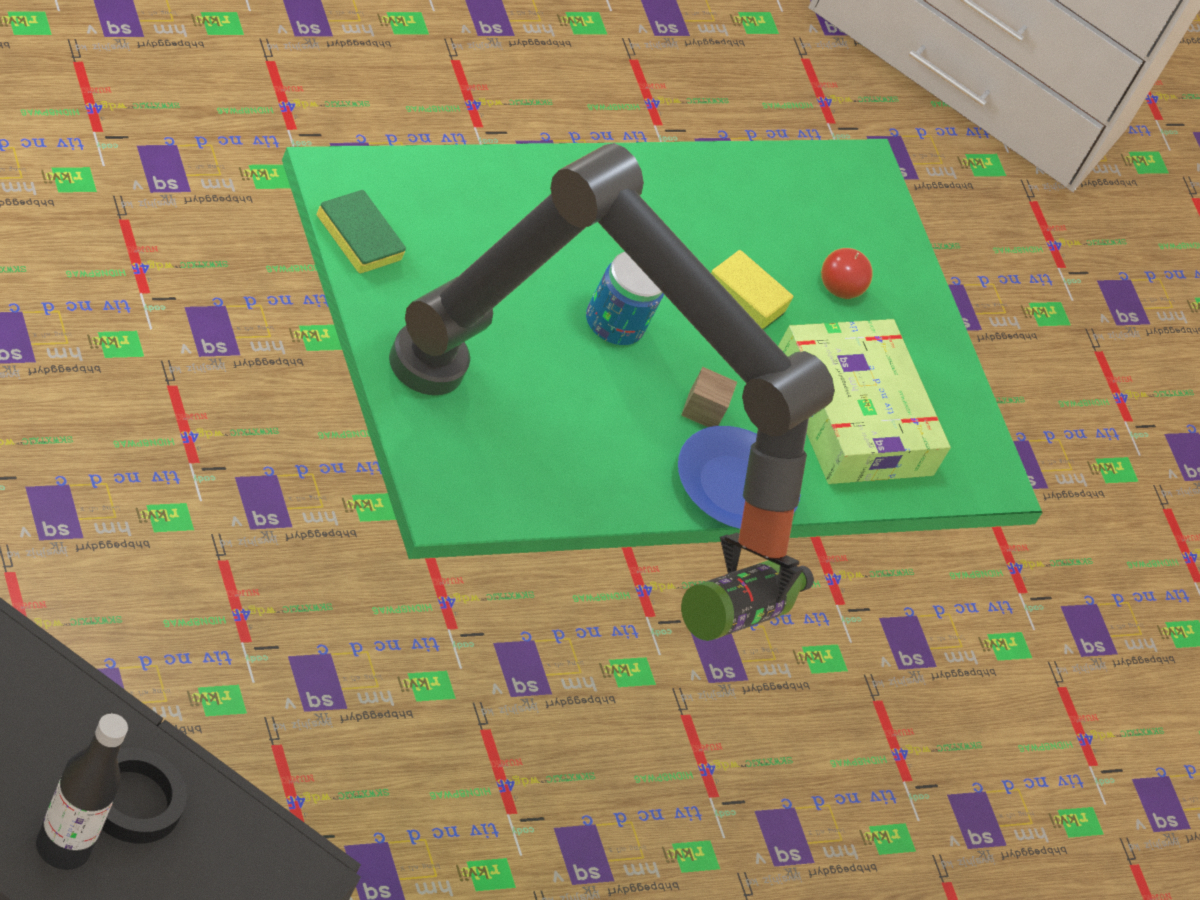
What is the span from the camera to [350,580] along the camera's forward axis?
6354mm

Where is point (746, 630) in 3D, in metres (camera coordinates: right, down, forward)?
(0.218, 0.269, 6.534)

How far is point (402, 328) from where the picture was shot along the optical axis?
17.953ft

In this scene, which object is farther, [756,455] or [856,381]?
[856,381]

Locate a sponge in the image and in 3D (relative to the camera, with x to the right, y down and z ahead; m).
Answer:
(361, 231), at (-0.302, -0.277, 5.561)

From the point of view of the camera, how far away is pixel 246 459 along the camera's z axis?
6430 millimetres

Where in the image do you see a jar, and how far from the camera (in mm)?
(623, 302), 5549 mm

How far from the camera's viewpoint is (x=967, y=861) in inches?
251.91

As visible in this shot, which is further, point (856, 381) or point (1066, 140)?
point (1066, 140)

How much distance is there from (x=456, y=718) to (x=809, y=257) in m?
0.913

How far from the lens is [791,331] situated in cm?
564.4

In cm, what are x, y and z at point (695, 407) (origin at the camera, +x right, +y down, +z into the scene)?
(12.1, -5.4, 555.9)

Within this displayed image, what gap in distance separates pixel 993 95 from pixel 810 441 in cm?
182.4

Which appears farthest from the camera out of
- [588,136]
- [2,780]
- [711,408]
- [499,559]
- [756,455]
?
[588,136]

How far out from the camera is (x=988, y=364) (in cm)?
703.7

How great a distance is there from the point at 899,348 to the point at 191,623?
1.165 metres

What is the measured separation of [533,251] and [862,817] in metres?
1.478

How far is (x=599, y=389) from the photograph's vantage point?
555.9 cm

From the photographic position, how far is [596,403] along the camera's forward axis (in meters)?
5.543
